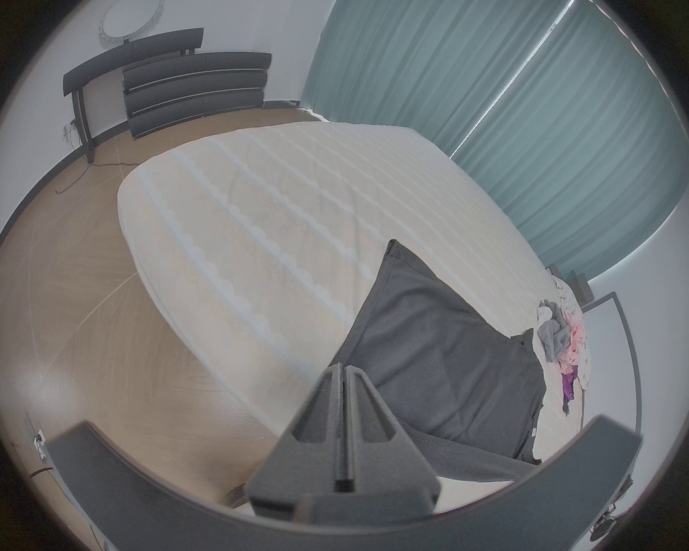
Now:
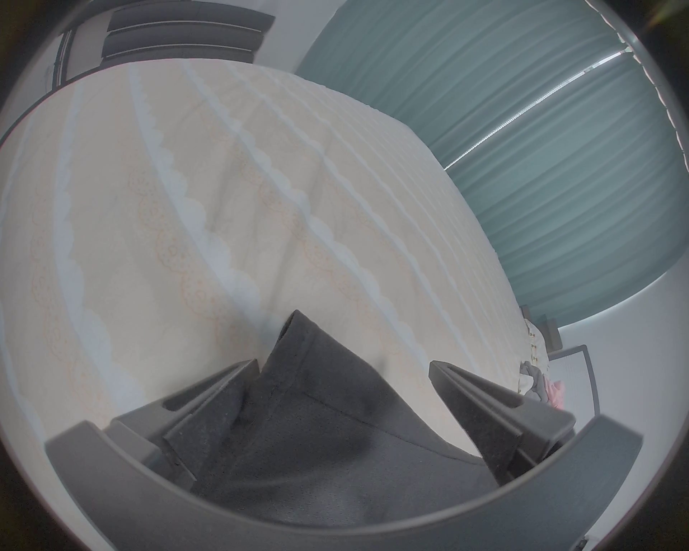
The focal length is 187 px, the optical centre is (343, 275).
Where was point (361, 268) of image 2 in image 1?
[406, 226]
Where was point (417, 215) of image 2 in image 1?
[428, 201]
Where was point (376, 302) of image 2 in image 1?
[414, 238]
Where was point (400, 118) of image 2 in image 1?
[403, 121]
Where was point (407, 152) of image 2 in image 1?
[416, 158]
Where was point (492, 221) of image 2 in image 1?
[504, 193]
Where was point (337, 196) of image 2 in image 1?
[388, 200]
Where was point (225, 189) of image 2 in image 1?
[354, 203]
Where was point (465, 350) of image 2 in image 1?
[469, 267]
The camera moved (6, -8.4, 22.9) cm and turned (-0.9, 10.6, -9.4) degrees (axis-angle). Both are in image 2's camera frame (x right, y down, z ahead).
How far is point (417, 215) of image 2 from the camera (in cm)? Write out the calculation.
Same point in image 1: (428, 201)
Lens distortion: too large to triangulate
Estimated depth ~ 27.4 cm
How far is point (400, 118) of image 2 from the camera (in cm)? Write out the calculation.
Same point in image 1: (403, 121)
Lens distortion: too large to triangulate
Estimated depth ~ 104.5 cm
